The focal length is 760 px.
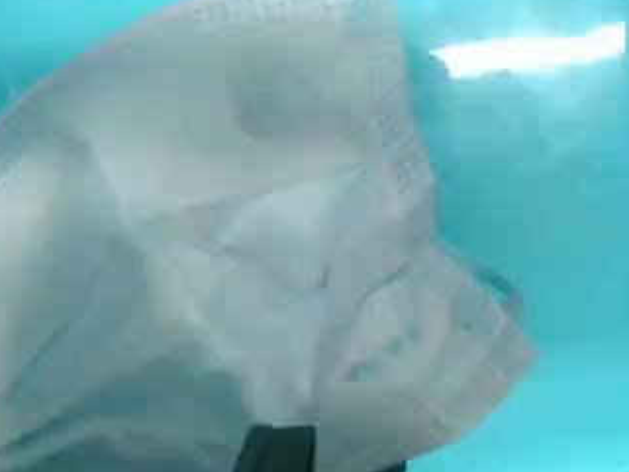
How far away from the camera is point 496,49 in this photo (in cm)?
24.2

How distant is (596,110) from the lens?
0.245m

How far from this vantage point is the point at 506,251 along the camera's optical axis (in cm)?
25.7

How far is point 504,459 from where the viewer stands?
0.892 ft

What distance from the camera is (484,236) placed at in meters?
0.256

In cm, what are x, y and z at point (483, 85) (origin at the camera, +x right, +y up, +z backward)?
(5.5, 4.9, -24.5)

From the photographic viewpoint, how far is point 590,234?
25.4cm

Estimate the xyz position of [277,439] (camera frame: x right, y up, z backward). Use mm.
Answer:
(-7, -37, -137)

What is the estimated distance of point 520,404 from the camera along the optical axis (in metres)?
0.268

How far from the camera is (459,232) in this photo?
257 millimetres

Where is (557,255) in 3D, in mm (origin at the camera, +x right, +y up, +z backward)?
(84, -7, -256)

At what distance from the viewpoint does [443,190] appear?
9.97 inches
